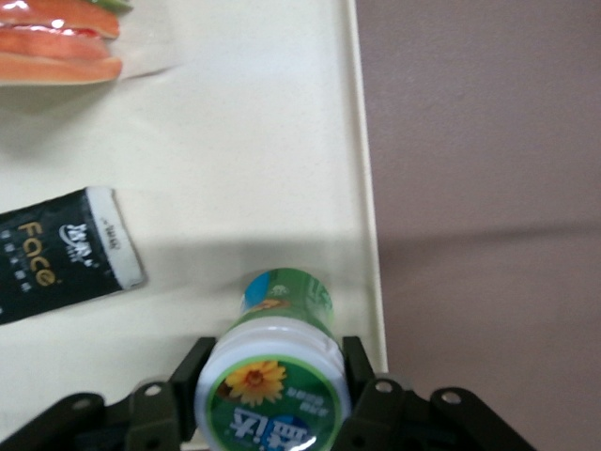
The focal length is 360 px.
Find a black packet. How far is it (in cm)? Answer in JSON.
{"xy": [60, 253], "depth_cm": 17.3}
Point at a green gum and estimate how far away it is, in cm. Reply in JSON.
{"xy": [274, 381], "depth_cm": 12.2}
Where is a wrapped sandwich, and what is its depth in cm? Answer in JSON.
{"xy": [56, 41], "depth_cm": 15.5}
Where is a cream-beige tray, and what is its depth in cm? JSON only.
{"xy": [282, 168], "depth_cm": 19.4}
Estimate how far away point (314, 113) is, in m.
0.190
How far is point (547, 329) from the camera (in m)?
0.202
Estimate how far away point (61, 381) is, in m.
0.217
